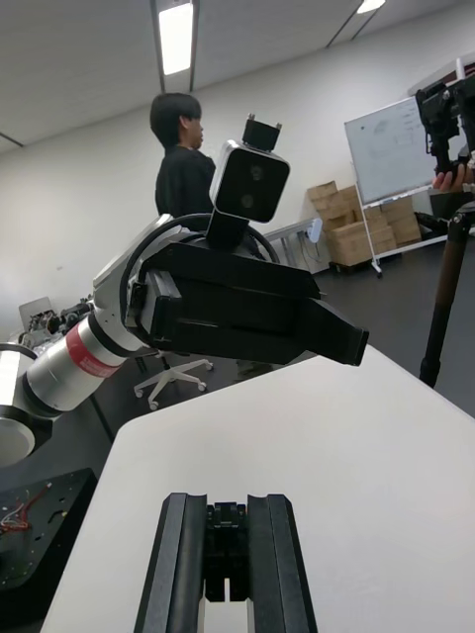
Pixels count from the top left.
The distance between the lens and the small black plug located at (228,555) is 0.08 metres.
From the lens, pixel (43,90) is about 3.65 metres away.
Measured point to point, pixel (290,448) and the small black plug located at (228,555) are 0.69 metres apart.
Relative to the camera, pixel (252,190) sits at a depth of 0.24 metres.
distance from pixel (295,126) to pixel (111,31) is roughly 2.51 metres
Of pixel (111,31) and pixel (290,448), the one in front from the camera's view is pixel (290,448).
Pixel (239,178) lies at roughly 0.24 metres from the camera.
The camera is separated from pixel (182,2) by 3.03 metres.
